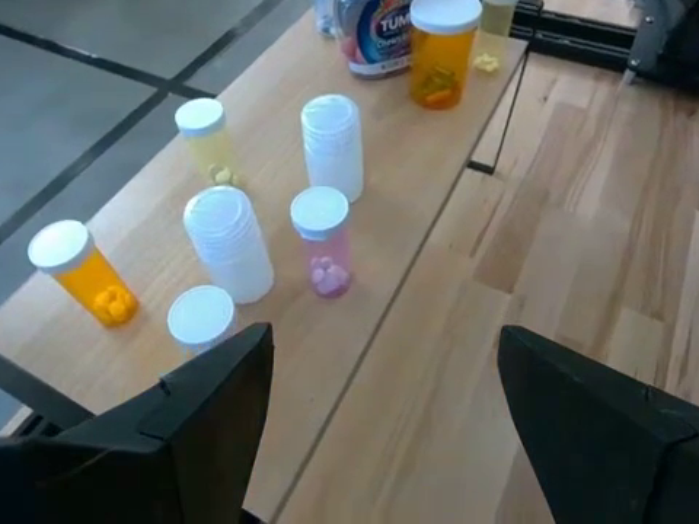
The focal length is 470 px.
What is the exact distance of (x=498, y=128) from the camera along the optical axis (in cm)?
54.3

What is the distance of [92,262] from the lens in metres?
0.224

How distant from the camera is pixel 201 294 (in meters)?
0.192

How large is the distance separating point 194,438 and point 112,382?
0.202 meters

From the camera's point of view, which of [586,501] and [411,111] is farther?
[411,111]

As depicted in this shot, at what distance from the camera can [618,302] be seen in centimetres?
40.6

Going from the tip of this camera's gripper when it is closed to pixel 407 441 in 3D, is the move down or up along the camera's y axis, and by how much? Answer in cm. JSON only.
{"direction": "down", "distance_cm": 11.4}

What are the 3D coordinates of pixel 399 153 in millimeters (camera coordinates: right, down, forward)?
(34, -73, 317)

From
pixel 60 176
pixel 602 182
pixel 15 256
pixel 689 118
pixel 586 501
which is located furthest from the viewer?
pixel 60 176

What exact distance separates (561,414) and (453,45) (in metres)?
0.280

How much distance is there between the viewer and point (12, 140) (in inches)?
74.33

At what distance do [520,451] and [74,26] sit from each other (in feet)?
9.292

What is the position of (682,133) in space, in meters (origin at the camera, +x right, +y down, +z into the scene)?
(0.372, -0.144, 0.521)

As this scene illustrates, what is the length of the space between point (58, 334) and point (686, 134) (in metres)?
0.623

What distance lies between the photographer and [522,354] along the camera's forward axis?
9.4 cm

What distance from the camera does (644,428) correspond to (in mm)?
62

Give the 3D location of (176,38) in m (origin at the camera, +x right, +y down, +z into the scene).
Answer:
(-0.822, -1.065, 2.246)

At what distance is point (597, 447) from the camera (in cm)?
7.1

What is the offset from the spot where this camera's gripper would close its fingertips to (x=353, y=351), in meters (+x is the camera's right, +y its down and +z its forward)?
(-0.009, 0.025, 0.128)

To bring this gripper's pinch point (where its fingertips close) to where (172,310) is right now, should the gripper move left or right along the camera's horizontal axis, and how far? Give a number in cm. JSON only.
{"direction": "left", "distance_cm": 8.2}

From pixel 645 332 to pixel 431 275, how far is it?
0.602ft

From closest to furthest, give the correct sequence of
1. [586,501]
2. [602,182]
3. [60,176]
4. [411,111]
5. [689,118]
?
[586,501]
[411,111]
[602,182]
[689,118]
[60,176]

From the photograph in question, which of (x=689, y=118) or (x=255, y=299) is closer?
(x=255, y=299)

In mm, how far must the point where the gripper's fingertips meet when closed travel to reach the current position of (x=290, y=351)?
139

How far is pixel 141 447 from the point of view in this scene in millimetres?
55

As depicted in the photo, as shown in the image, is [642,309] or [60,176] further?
[60,176]

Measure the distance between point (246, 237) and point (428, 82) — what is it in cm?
19.1
